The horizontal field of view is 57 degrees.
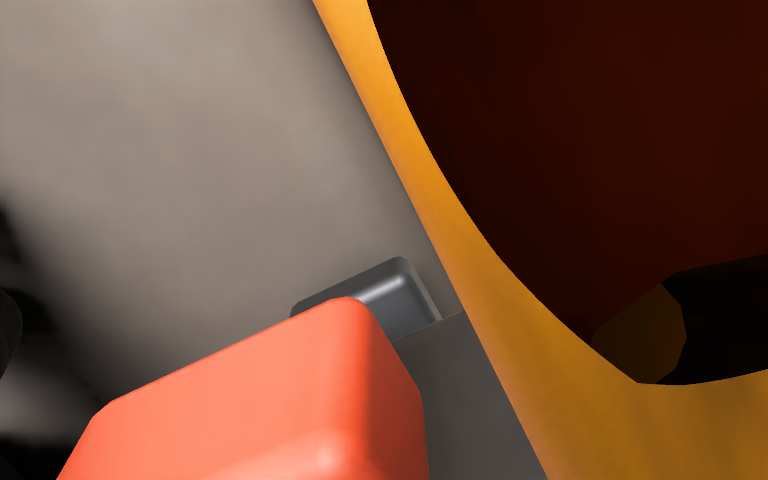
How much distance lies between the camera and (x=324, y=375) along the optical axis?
0.068 metres

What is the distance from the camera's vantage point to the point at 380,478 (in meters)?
0.062

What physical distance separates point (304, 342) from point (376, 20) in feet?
0.175

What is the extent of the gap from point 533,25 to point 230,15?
121 mm

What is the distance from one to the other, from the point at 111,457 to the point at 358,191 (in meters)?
0.091

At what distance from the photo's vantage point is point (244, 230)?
0.158m

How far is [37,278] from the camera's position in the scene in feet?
0.535

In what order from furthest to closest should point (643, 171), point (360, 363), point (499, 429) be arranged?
1. point (499, 429)
2. point (360, 363)
3. point (643, 171)

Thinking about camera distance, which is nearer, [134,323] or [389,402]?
[389,402]

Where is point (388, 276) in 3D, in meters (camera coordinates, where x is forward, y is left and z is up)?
(0.145, -0.001, -0.008)

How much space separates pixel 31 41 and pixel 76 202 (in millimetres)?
35

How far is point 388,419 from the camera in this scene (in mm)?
70

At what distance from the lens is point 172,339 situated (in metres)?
0.170

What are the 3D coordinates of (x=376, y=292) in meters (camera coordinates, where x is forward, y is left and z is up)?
(0.145, 0.002, -0.011)

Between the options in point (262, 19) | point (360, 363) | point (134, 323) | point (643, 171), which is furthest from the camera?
point (134, 323)

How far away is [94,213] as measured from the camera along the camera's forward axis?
15.6cm

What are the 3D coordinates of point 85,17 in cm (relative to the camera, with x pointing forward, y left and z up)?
(13.9, 5.9, 4.4)

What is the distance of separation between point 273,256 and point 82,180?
0.146 ft

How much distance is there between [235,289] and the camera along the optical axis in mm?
164

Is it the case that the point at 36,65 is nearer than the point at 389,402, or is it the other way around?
the point at 389,402

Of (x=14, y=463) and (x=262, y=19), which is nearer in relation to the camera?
(x=262, y=19)

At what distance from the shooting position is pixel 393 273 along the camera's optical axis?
14.5 centimetres

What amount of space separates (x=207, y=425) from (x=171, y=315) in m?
0.102
